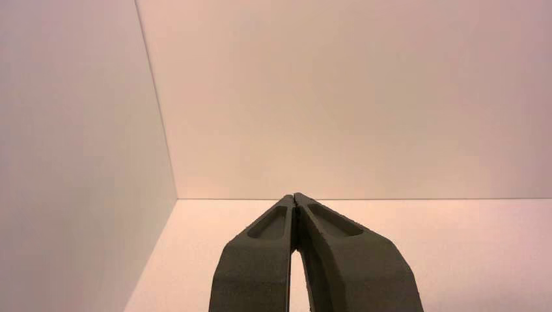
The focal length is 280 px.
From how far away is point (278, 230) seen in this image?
0.096 meters

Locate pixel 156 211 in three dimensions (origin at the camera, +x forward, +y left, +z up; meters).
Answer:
(0.500, 0.211, -0.097)

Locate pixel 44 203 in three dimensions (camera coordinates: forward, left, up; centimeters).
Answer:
(28.9, 23.9, -4.9)

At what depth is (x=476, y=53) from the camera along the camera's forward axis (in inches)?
16.98

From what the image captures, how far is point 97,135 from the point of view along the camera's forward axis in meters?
0.360

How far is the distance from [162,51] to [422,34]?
16.17 inches

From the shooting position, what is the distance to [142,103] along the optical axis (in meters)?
0.458

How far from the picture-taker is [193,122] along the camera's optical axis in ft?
1.700

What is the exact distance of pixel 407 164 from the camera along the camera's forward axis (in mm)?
534

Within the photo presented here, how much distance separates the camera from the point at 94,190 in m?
0.354

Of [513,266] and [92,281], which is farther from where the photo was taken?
[513,266]

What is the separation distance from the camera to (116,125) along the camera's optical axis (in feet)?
1.302

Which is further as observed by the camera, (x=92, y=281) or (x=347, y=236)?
(x=92, y=281)

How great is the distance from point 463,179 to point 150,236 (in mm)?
588

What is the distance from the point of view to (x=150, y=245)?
1.571 ft

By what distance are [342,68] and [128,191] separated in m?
0.384

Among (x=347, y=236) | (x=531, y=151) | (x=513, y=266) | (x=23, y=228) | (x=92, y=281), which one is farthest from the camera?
(x=531, y=151)

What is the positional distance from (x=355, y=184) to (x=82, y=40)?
49.2 cm

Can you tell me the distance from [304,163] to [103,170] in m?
0.331

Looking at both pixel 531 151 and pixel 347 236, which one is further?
pixel 531 151

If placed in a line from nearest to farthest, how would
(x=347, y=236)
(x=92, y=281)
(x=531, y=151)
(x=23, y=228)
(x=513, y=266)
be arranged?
(x=347, y=236), (x=23, y=228), (x=92, y=281), (x=513, y=266), (x=531, y=151)

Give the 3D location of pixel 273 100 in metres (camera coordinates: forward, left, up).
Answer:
(0.489, 0.004, 0.098)

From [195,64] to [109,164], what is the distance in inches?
8.20
